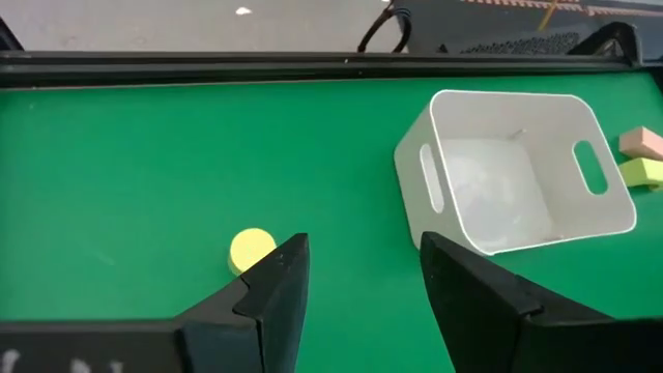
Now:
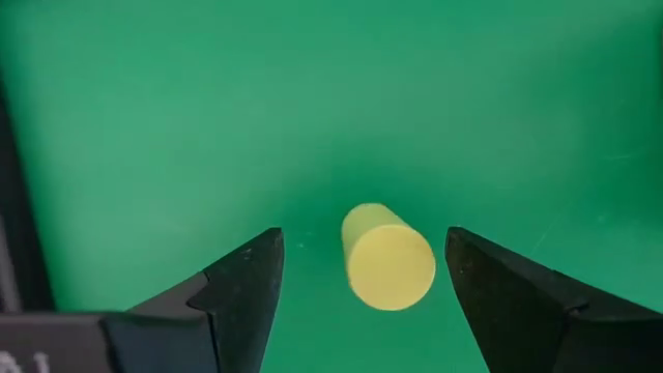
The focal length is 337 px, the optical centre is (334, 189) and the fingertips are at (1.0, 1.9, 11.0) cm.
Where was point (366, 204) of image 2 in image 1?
[248, 229]
